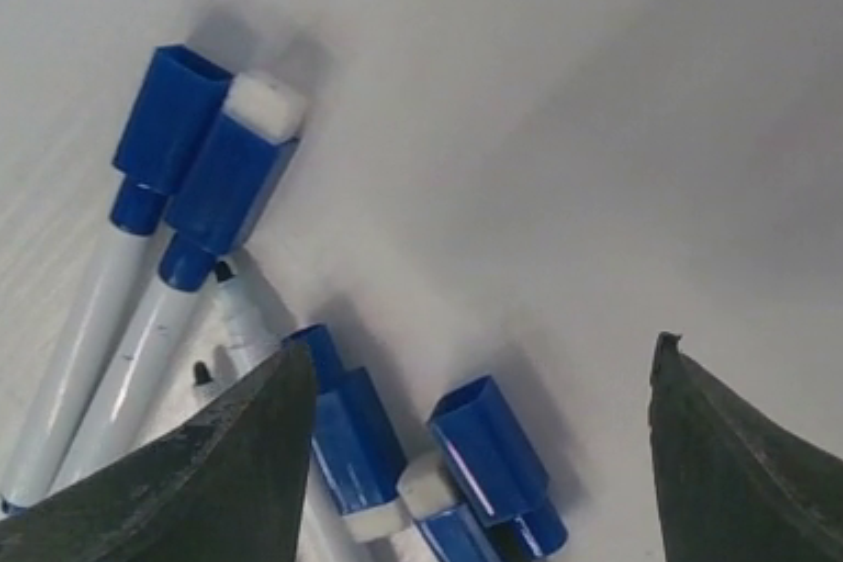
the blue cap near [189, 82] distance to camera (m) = 0.159
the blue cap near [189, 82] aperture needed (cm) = 1.3
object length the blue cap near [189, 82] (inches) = 1.3
